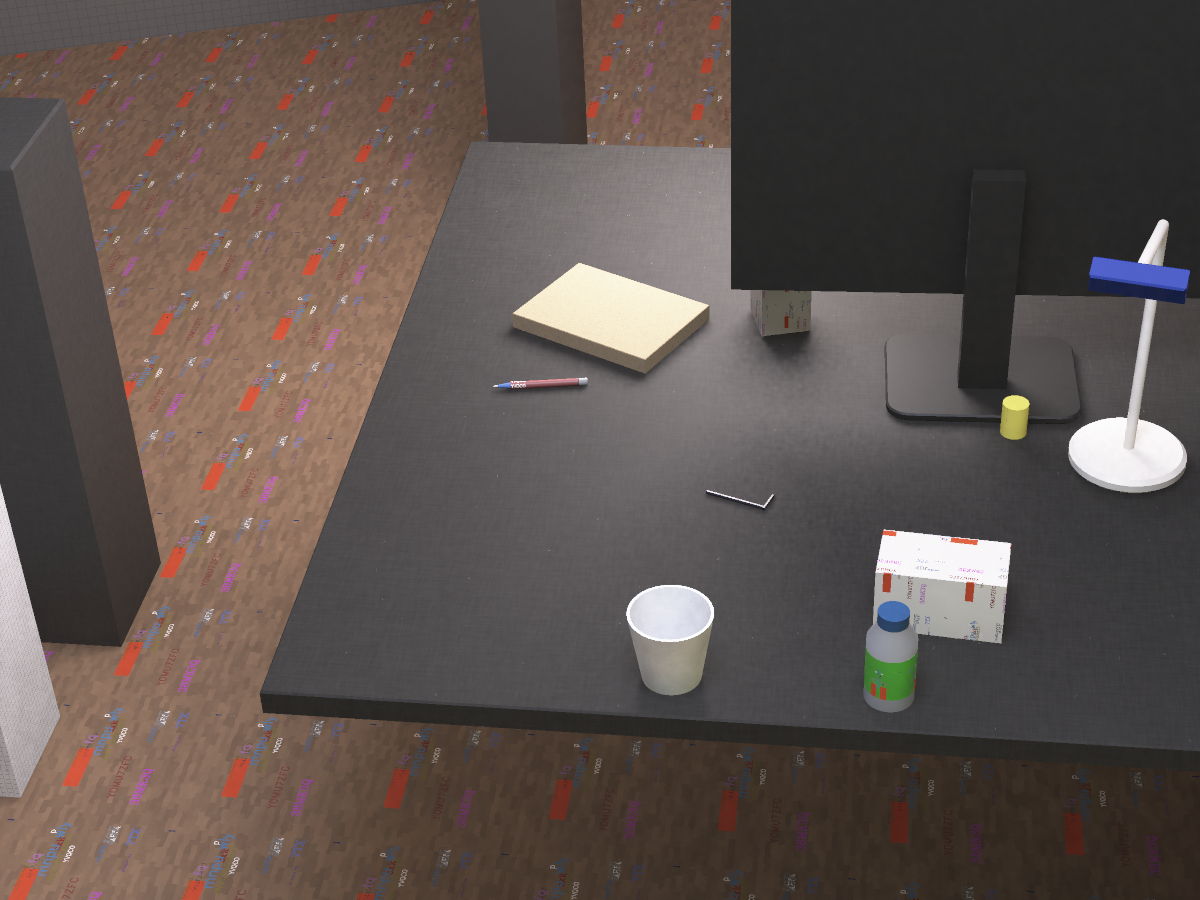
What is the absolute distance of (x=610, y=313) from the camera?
2530mm

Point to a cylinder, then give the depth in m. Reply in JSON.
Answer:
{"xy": [1014, 417], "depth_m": 2.306}

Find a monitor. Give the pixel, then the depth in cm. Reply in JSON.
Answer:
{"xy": [963, 169], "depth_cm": 225.6}

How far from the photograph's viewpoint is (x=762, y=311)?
2492 mm

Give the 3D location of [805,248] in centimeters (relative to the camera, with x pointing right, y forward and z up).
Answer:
(23.1, 233.3, 22.6)

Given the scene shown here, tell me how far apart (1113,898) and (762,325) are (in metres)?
0.894

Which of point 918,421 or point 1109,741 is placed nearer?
point 1109,741

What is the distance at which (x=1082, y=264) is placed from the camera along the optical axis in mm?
2311

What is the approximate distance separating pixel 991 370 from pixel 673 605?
22.35 inches

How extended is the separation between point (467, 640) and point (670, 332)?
56.9cm

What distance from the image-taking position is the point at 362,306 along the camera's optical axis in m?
3.957

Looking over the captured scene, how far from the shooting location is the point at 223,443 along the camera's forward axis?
11.837ft

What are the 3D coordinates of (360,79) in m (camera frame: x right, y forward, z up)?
(-0.548, 4.756, 0.848)

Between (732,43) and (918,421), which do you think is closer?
(732,43)

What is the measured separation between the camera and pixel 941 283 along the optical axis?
2343 millimetres

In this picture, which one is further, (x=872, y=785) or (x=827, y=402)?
(x=872, y=785)

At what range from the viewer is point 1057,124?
221.4cm

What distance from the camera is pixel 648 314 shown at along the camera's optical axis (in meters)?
2.525

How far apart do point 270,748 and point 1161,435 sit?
4.499 feet
